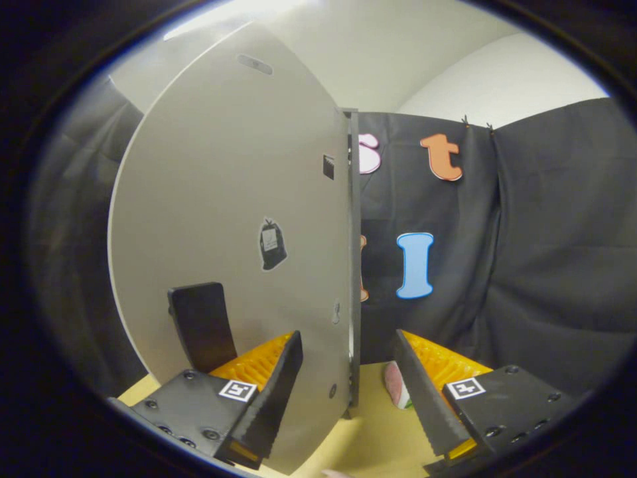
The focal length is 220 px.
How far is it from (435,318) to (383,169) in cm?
71.8

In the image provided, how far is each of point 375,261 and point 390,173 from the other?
0.387m

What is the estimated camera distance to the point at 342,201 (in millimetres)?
348

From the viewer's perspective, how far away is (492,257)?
701mm

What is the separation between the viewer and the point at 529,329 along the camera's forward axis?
1.515 feet

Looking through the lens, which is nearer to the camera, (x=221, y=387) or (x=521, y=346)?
(x=221, y=387)

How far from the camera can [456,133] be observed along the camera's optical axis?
719 mm

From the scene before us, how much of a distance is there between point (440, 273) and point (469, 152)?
62.5 cm

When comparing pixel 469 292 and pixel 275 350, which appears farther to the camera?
pixel 469 292

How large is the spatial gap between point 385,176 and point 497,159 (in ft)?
1.920

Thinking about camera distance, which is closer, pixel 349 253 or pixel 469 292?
pixel 349 253

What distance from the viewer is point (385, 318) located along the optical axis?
77.3 cm

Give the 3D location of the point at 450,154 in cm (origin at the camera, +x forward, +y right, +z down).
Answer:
(72.5, 53.1, -42.0)

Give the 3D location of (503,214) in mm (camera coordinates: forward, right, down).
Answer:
(678, 778, -136)

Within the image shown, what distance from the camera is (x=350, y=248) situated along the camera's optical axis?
364 mm

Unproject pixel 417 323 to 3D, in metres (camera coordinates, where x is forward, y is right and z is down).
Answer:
(0.752, 0.388, 0.395)

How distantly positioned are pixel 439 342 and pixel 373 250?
57.9cm

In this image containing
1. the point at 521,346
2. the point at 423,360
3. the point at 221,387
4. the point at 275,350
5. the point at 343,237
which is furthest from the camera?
the point at 521,346

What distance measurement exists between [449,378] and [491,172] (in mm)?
1008

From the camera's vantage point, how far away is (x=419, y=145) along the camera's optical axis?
741 millimetres

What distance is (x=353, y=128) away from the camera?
37.3 centimetres

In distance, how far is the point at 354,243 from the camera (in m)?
0.362

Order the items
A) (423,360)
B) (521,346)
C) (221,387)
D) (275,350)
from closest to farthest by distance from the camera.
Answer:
(221,387) → (423,360) → (275,350) → (521,346)
